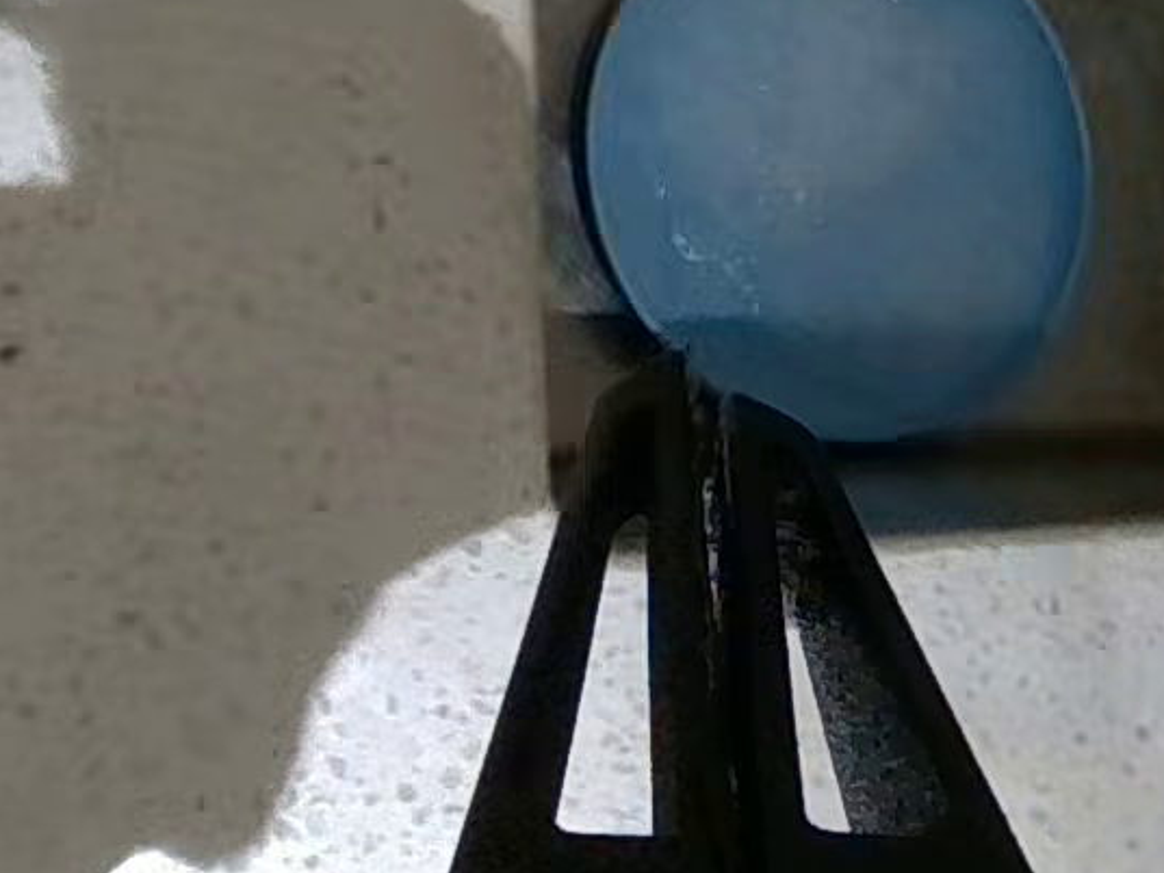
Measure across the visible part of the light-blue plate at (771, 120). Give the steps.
Physical size ≈ 20.2 cm
Endpoints: (600, 35), (1081, 276)
Size in the image = √((1081 − 600)² + (276 − 35)²) = 538 px
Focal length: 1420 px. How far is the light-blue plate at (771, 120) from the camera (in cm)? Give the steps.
Distance from the camera = focal length × physical size ÷ size in the image = 1420 × 20.2 ÷ 538 = 53.3 cm
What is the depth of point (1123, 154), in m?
0.566
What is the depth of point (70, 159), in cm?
24.2
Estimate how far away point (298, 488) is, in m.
0.254
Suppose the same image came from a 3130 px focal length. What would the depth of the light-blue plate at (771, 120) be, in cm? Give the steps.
Distance from the camera = focal length × physical size ÷ size in the image = 3130 × 20.2 ÷ 538 = 117.5 cm
